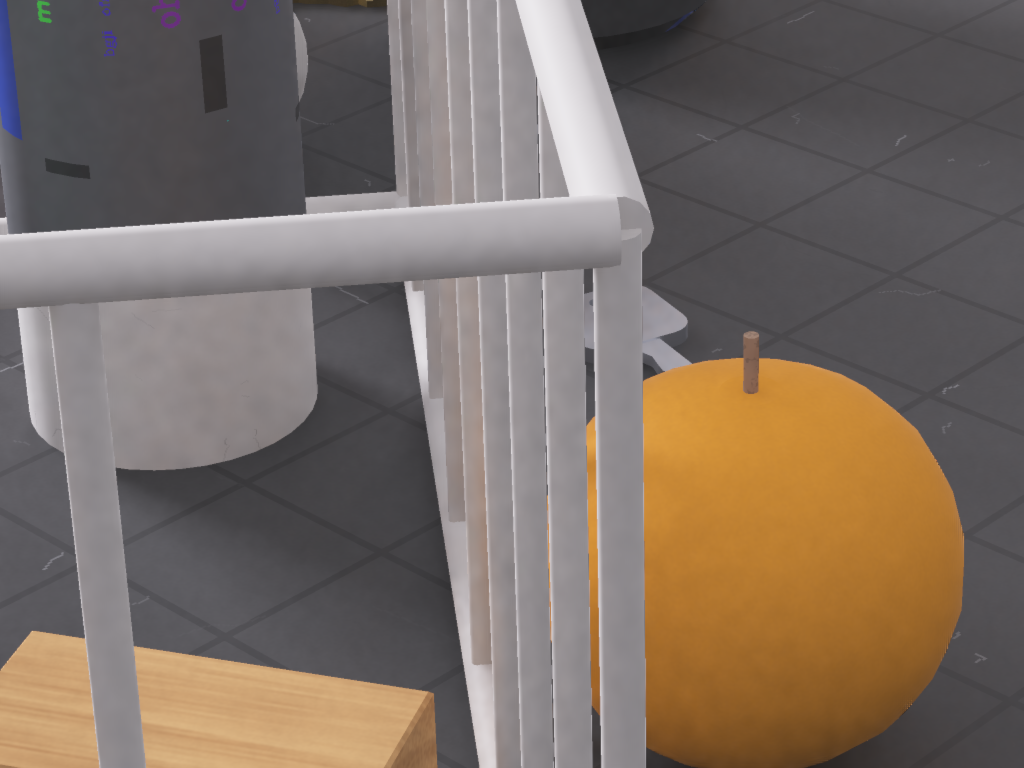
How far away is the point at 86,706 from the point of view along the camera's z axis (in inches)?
19.25

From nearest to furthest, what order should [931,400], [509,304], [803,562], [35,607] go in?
[509,304]
[803,562]
[35,607]
[931,400]

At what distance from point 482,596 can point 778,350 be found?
145mm

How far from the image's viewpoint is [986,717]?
0.54 meters

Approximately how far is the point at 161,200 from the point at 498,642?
0.15m

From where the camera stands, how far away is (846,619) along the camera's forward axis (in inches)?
19.14

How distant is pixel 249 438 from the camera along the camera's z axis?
621mm

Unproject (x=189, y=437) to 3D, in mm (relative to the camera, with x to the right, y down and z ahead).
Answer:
(-64, 11, 615)

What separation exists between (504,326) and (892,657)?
9.0cm

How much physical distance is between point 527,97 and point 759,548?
0.404ft

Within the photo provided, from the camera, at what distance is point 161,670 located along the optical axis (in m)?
0.50

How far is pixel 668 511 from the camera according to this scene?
1.602 ft

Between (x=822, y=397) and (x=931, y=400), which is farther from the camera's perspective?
(x=931, y=400)

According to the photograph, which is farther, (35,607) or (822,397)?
(35,607)

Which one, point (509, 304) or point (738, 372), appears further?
point (738, 372)

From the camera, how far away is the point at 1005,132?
75.2cm

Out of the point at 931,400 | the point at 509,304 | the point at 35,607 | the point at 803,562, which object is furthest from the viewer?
the point at 931,400

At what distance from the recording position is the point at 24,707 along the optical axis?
0.49 m

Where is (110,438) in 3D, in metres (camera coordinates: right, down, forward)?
(-0.038, 0.005, 0.290)

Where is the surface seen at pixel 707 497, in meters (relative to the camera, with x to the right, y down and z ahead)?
(0.031, 0.018, 0.487)

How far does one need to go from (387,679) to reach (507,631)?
77mm

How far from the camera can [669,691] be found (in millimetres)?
492

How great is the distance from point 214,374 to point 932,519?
6.74 inches
